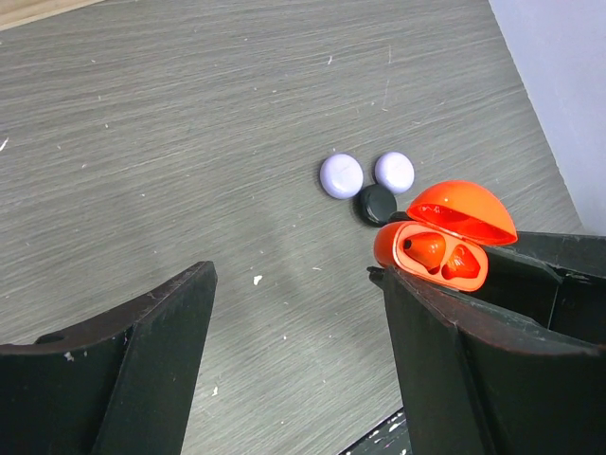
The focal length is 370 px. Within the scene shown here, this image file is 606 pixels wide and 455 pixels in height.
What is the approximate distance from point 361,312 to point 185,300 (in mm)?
311

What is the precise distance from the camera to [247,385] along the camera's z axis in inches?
13.46

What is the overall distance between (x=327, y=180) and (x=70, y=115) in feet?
0.80

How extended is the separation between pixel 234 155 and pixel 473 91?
37.2 centimetres

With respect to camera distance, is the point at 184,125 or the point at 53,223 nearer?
the point at 53,223

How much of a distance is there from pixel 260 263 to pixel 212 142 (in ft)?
0.42

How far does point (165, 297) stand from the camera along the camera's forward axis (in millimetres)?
103

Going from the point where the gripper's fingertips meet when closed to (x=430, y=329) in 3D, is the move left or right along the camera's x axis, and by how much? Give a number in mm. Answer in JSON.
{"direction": "right", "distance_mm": 35}

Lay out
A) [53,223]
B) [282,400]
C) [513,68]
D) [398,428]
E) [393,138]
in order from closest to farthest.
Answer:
[53,223]
[282,400]
[398,428]
[393,138]
[513,68]

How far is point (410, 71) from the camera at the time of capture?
487 millimetres

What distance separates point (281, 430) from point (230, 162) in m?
0.26

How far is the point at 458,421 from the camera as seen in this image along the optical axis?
0.08 metres

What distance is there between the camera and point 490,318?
9.2 centimetres

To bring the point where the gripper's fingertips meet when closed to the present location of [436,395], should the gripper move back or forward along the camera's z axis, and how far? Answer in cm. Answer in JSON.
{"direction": "back", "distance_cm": 5.8}

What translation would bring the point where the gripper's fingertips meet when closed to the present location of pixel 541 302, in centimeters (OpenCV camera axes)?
(12.0, 2.0, 3.2)

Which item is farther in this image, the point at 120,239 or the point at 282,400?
the point at 282,400

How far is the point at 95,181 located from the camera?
0.32 metres

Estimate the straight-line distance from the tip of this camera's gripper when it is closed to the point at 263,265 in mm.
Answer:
221

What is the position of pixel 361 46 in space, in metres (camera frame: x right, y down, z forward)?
(0.073, -0.228, 0.461)

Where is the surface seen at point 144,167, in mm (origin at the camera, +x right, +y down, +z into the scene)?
(-146, -57, 339)

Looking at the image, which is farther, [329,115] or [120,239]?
[329,115]

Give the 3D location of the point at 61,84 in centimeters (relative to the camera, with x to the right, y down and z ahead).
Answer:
(-21.4, -12.7, 32.3)

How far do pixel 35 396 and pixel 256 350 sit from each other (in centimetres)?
30.9

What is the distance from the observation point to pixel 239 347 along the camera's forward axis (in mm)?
344

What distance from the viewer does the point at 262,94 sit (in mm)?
398

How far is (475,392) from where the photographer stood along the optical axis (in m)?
0.07

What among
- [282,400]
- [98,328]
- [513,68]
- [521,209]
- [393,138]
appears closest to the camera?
[98,328]
